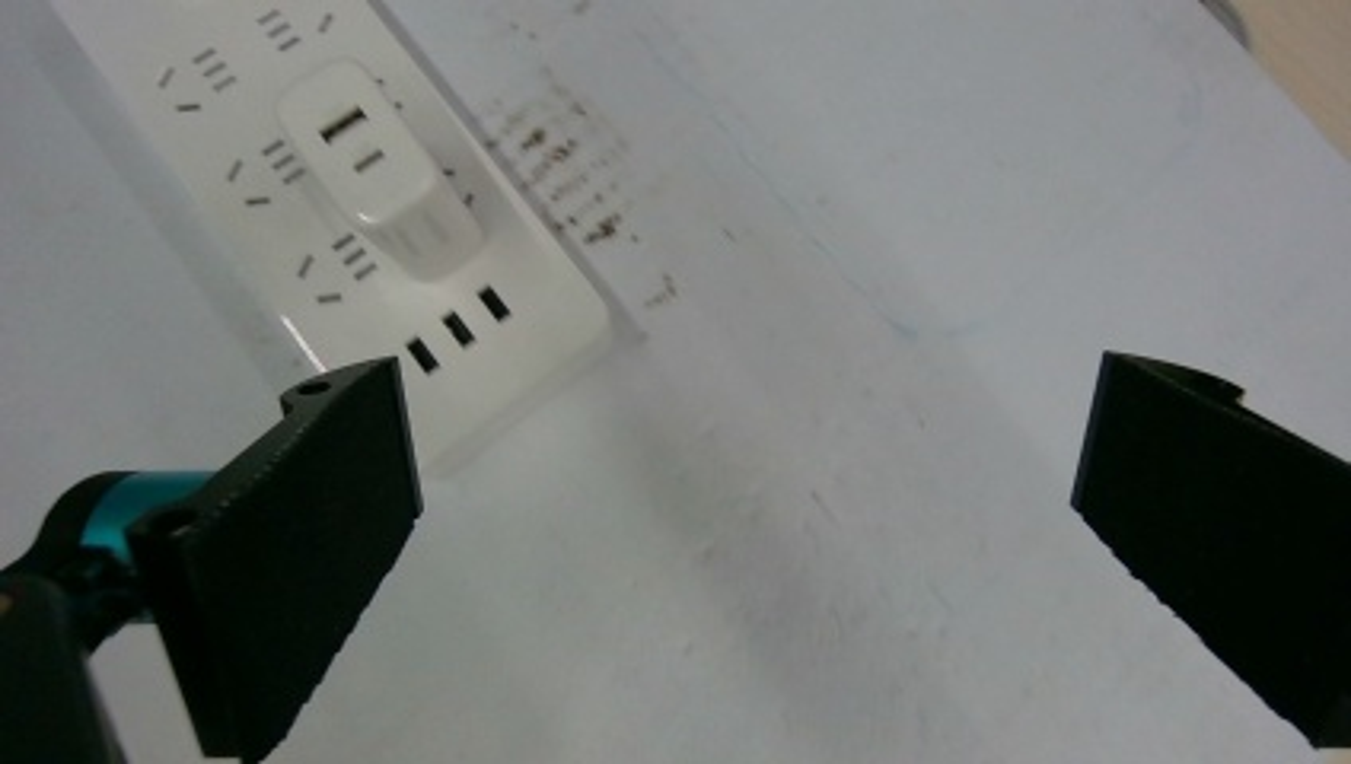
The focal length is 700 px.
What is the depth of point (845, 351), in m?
0.26
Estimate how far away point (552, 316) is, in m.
0.23
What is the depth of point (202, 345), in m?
0.25
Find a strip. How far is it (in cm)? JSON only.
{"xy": [511, 342], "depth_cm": 22.4}
